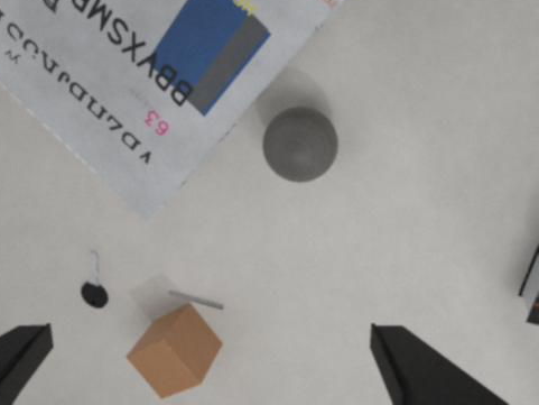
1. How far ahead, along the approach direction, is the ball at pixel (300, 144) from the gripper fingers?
Approx. 0.110 m.
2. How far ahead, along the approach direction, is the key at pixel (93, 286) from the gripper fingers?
Approx. 0.219 m.
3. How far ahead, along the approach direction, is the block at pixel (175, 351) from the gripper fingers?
Approx. 0.158 m.
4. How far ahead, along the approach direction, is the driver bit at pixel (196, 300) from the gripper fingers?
Approx. 0.191 m.
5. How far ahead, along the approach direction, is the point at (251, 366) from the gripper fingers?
Approx. 0.190 m.
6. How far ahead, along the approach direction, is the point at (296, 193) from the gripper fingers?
Approx. 0.156 m.
